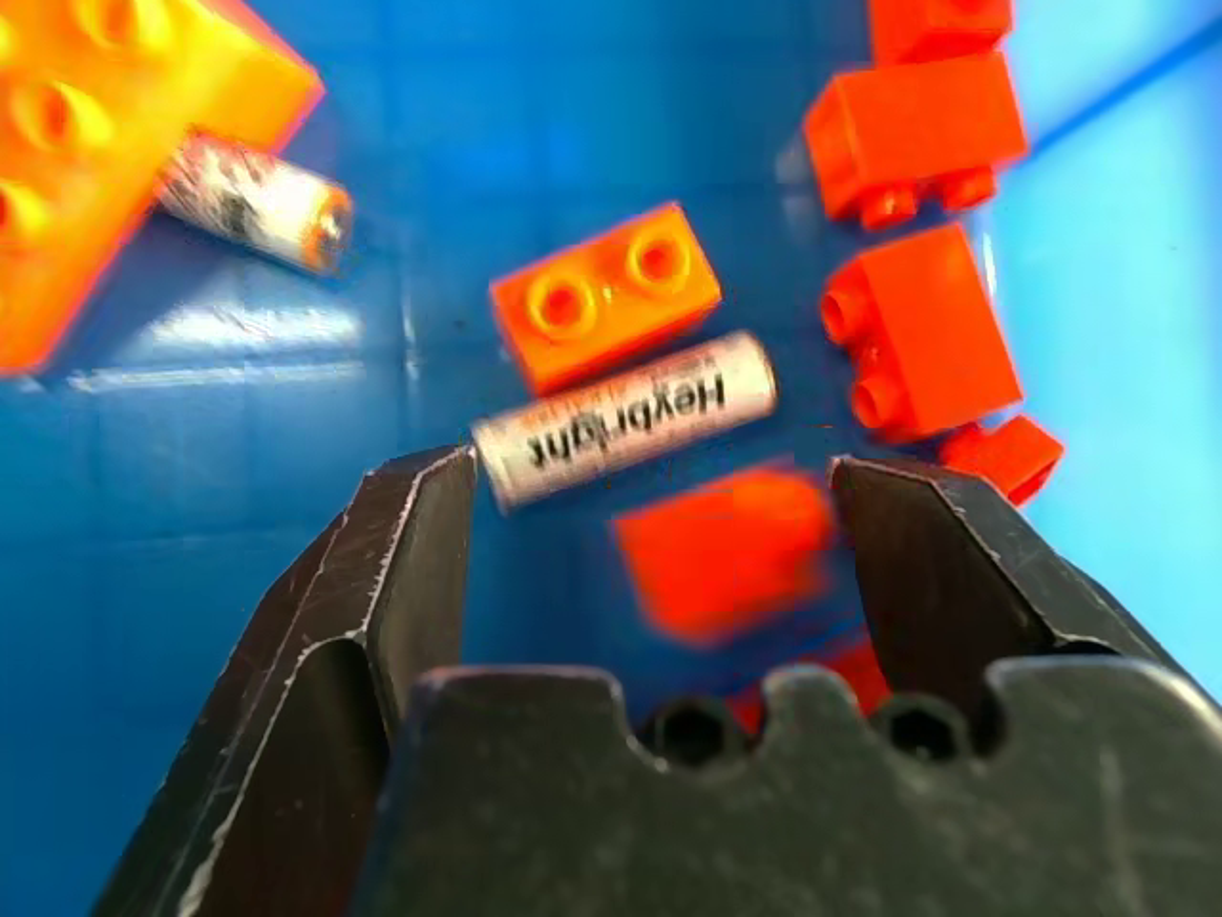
Judging from the image, the battery located at (623, 419) is about 1.8 inches long.
The battery located at (623, 419) lies at roughly 4.5 inches from the camera.
The orange brick located at (606, 295) appears at a camera distance of 4.3 inches.
Measured across, the battery located at (623, 419) comes to 0.5 inches.
